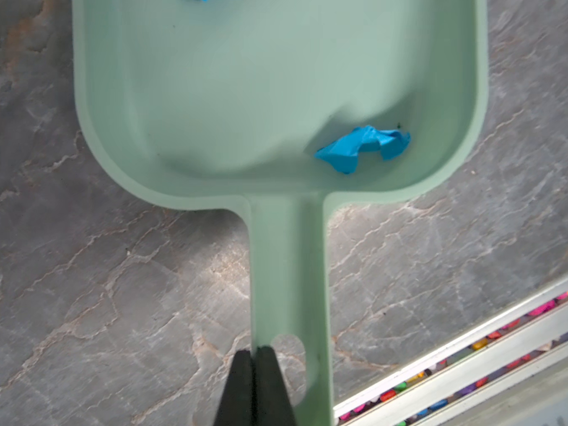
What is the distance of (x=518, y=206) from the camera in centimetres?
17.3

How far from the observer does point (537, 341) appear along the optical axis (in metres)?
0.212

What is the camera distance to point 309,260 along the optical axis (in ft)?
0.325

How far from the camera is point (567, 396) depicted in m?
0.227

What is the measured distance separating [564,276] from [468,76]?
157mm

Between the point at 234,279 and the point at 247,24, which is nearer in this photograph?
the point at 247,24

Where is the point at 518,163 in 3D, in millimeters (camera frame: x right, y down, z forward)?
(121, -24, 166)

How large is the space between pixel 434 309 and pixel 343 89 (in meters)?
0.134

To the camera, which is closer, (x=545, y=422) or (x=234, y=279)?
(x=234, y=279)

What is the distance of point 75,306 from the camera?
142 millimetres

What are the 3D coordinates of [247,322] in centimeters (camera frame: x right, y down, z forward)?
(-2.2, 5.9, 16.3)

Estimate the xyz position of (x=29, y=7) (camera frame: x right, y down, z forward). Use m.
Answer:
(-0.105, -0.079, 0.102)

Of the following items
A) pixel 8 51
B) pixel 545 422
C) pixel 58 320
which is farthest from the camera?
pixel 545 422

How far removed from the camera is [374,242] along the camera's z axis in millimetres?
163

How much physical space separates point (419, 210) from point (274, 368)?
0.388 feet

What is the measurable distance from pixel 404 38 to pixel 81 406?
0.836 ft

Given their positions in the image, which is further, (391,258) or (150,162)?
(391,258)

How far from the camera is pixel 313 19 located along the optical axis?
0.404 ft

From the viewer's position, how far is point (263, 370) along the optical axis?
80mm

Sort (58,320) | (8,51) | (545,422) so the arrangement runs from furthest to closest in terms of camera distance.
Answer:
(545,422) → (58,320) → (8,51)

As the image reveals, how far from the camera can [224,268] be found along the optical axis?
0.151m

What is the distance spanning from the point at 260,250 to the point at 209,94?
0.070 meters

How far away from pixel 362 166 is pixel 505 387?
19.7 cm
